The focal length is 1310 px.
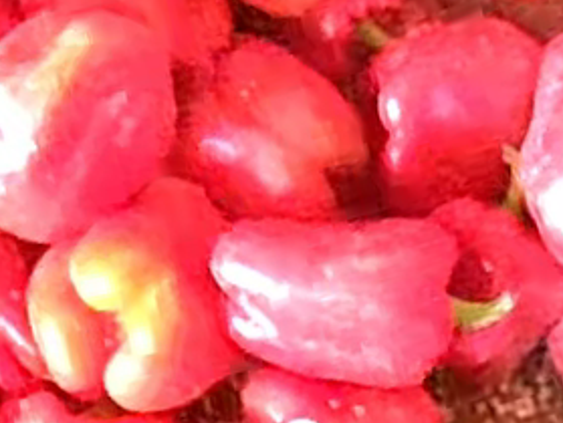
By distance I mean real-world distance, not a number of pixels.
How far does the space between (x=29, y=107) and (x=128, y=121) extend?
0.05 m

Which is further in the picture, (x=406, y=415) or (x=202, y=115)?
(x=202, y=115)

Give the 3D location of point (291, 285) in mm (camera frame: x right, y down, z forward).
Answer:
(4, 33, 581)

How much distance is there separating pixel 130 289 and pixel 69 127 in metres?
0.08

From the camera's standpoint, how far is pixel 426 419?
1.973 ft

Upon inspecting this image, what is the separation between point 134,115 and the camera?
0.60 m

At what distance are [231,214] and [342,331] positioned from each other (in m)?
0.10

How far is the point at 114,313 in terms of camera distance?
60.6cm

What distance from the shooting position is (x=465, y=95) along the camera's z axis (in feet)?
2.15

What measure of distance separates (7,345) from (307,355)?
0.14 m

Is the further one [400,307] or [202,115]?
[202,115]

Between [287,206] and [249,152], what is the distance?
0.04 m

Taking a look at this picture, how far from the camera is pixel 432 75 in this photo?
0.65 metres

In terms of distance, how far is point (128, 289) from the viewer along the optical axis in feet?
1.92

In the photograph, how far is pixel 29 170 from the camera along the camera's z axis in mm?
583

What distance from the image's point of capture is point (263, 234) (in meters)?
0.58

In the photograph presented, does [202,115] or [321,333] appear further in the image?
[202,115]

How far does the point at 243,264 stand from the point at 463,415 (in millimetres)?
169

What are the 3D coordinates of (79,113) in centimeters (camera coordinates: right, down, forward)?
(-9.0, -4.3, 58.3)

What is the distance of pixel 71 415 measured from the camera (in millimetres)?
602

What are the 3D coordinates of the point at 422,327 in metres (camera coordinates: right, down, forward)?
(0.063, 0.052, 0.583)
